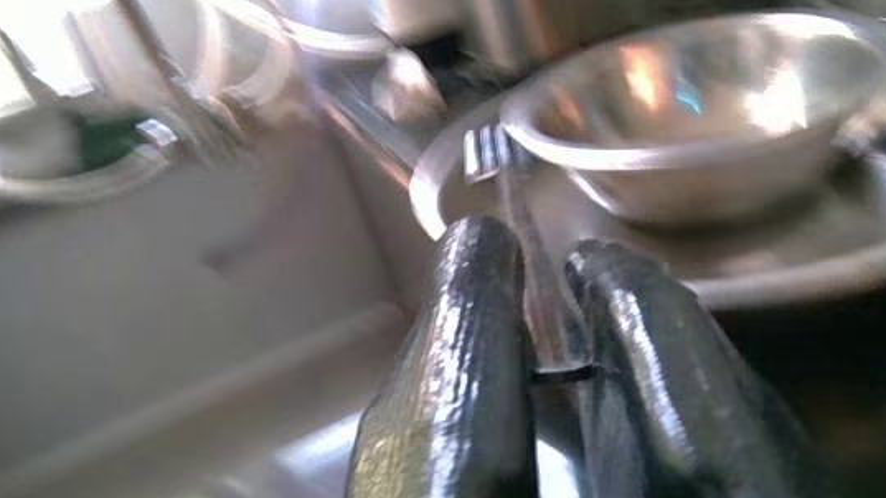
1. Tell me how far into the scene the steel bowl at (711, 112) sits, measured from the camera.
About 244 millimetres.
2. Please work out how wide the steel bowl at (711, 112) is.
100 millimetres wide.
